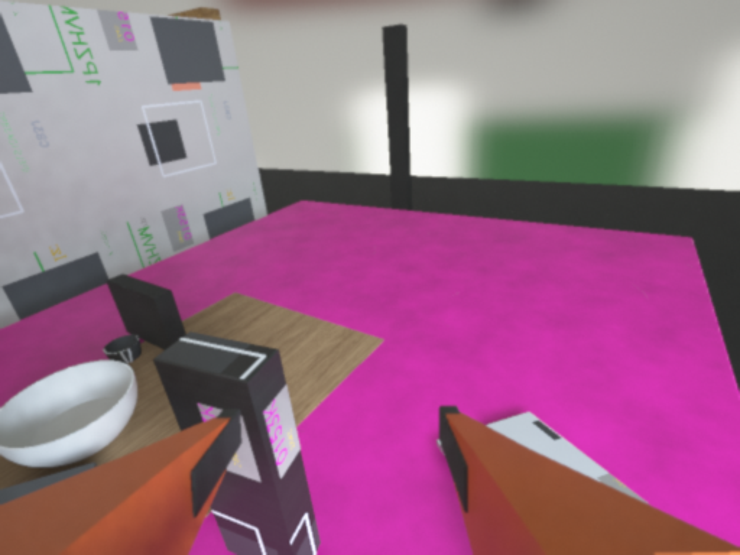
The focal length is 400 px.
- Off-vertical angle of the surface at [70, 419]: 90 deg
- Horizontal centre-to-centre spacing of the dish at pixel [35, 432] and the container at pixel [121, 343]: 0.11 metres
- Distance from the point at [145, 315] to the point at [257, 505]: 0.31 metres
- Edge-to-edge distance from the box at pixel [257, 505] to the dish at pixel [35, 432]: 0.14 metres
